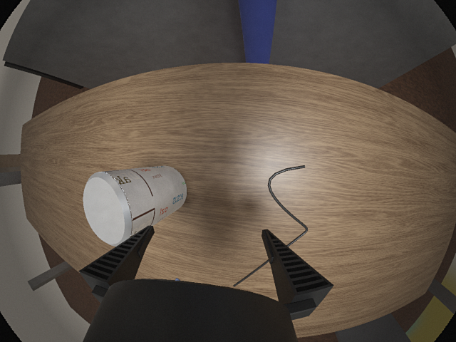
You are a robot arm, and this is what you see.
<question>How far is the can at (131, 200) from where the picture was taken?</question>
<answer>11.0 centimeters</answer>
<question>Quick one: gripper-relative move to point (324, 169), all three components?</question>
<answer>right: 14.4 centimeters, up: 1.6 centimeters and forward: 9.1 centimeters</answer>
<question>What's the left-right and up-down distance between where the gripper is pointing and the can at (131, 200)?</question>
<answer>left: 5.8 centimeters and up: 1.8 centimeters</answer>
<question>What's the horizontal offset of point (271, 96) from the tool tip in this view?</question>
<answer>right: 7.5 centimeters</answer>
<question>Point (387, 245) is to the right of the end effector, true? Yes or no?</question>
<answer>yes</answer>
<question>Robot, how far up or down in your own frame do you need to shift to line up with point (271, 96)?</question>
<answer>up: 10.5 centimeters</answer>
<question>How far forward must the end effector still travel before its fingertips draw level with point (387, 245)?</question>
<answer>3.1 centimeters</answer>
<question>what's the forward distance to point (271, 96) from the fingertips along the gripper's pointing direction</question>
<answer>12.5 centimeters</answer>
